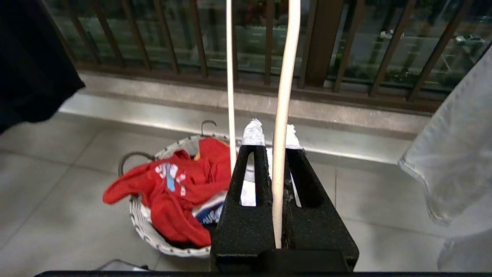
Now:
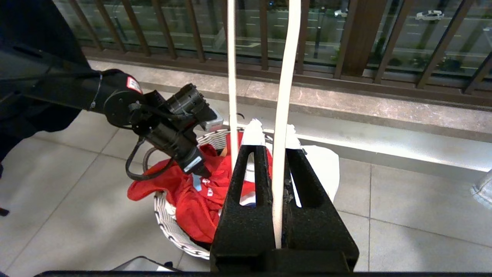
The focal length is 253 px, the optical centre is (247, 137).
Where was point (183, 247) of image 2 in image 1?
[158, 246]
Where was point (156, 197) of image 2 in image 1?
[131, 201]
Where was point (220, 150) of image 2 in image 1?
[194, 155]
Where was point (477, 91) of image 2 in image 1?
[418, 99]
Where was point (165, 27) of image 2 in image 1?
[140, 40]
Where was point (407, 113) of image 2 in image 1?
[363, 119]
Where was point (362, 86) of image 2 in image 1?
[324, 96]
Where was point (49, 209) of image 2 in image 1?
[16, 222]
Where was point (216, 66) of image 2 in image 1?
[191, 78]
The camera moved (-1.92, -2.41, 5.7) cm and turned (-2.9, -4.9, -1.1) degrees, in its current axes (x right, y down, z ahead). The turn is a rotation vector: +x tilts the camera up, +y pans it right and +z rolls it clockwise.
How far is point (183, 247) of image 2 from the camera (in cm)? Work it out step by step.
Same point in image 1: (158, 246)
Lens distortion: small
Without the rotation = (158, 246) rotated by (2.9, 4.9, 1.1) degrees = (181, 227)
Shift in y = 227 - 247 = -20 px
Pixels from centre = 227 - 137 = 90 px
Depth = (focal length × move down - pixels from centre × move ahead) / shift = (253 × (-2.41) - 90 × 5.7) / (-20) = (-609.73 - 513) / (-20) = -1122.73 / (-20) = 56.1 cm
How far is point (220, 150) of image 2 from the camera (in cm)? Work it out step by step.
Same point in image 1: (194, 155)
Lens distortion: small
Without the rotation = (194, 155) rotated by (2.9, 4.9, 1.1) degrees = (216, 141)
Shift in y = 141 - 150 = -9 px, too small to triangulate
Depth ≈ 75.8 cm
